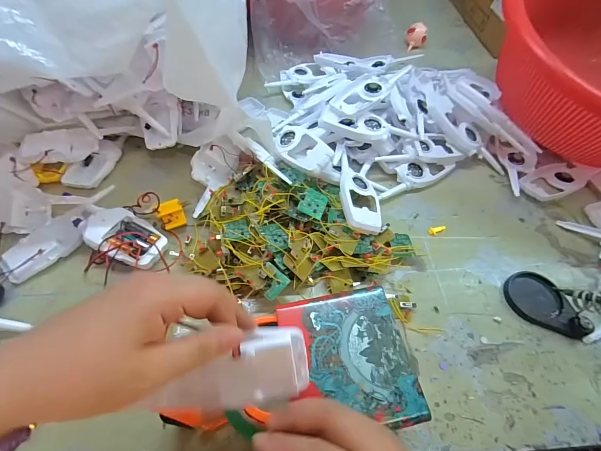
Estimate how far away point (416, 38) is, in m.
0.74
